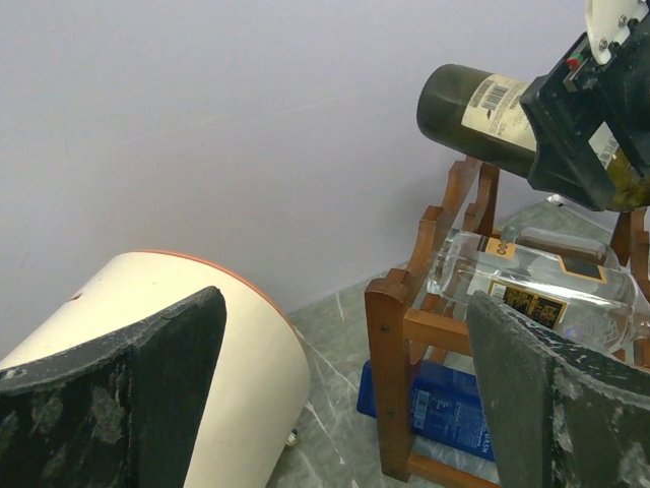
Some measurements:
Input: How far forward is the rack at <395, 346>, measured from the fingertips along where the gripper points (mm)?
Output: approx. 71mm
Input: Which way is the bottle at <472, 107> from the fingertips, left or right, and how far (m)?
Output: 0.096m to the right
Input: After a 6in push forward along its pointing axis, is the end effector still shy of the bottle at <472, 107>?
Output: yes
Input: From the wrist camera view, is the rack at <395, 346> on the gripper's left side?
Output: no
